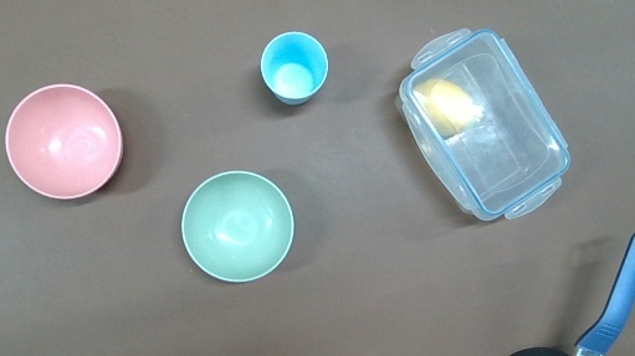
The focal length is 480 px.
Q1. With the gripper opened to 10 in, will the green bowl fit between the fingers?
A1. yes

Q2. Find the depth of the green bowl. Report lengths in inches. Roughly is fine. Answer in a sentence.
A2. The depth is 25 in.

